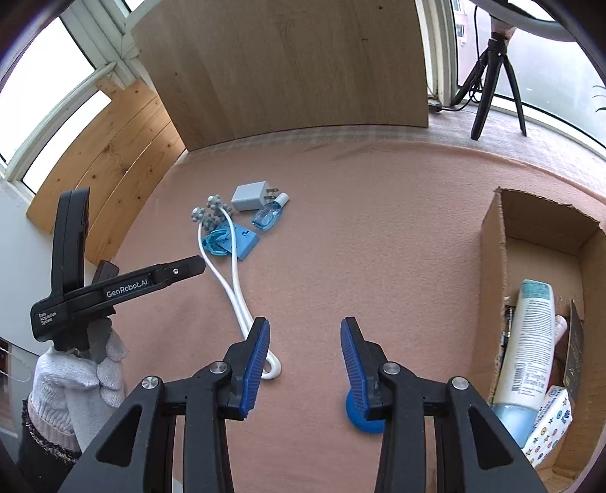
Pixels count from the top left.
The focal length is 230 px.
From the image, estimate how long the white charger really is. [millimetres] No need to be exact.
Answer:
Roughly 64 mm.
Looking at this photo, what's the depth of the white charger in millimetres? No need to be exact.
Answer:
Roughly 293 mm.
